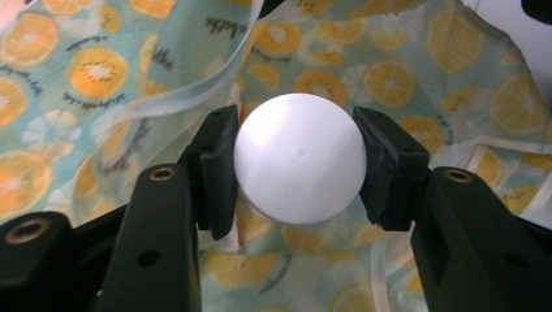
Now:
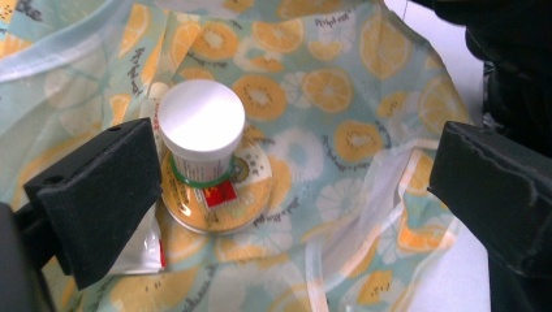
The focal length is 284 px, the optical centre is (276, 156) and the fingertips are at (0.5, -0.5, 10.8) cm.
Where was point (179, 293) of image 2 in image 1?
[260, 273]
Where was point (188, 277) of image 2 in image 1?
[268, 262]
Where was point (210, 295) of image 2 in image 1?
[286, 279]
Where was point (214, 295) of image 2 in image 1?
[290, 279]
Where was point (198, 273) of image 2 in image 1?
[277, 260]
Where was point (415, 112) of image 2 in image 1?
[484, 109]
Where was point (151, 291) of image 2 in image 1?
[238, 269]
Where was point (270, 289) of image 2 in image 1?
[337, 280]
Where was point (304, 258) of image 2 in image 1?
[369, 257]
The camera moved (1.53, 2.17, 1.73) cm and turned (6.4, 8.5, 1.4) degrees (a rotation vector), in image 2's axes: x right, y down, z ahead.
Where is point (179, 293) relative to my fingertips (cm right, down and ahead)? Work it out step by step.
Match in image 1: (260, 273)
Lens distortion: small
Corrected for the turn = (260, 273) rotated by (-6.4, -8.5, -1.4) degrees = (218, 316)
Parallax in x = 218 − 179 = 39 px
Pixels from centre = 218 − 276 = -58 px
Depth = (focal length × move right − pixels from centre × move ahead) ÷ parallax = (284 × 1.53 − (-58) × 1.73) ÷ 39 = (434.52 − (-100.34)) ÷ 39 = 534.86 ÷ 39 = 13.7 cm
Right of the camera = (x − centre x) × depth ÷ focal length = (179 − 276) × 13.7 ÷ 284 = -4.7 cm
Down from the camera = (y − centre y) × depth ÷ focal length = (293 − 156) × 13.7 ÷ 284 = 6.6 cm
Offset = (right, down, depth) − fingertips = (-4.7, 6.6, 13.7) − (0.5, -0.5, 10.8) = (-5.2, 7.1, 2.9) cm
Between the fingers? no
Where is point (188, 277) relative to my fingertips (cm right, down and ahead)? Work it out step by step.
Match in image 1: (268, 262)
Lens distortion: small
Corrected for the turn = (268, 262) rotated by (-6.4, -8.5, -1.4) degrees = (227, 303)
Parallax in x = 227 − 188 = 39 px
Pixels from centre = 227 − 276 = -49 px
Depth = (focal length × move right − pixels from centre × move ahead) ÷ parallax = (284 × 1.53 − (-49) × 1.73) ÷ 39 = (434.52 − (-84.77)) ÷ 39 = 519.29 ÷ 39 = 13.3 cm
Right of the camera ≈ -4.2 cm
Down from the camera ≈ 5.8 cm
Offset = (right, down, depth) − fingertips = (-4.2, 5.8, 13.3) − (0.5, -0.5, 10.8) = (-4.7, 6.3, 2.5) cm
Between the fingers? no
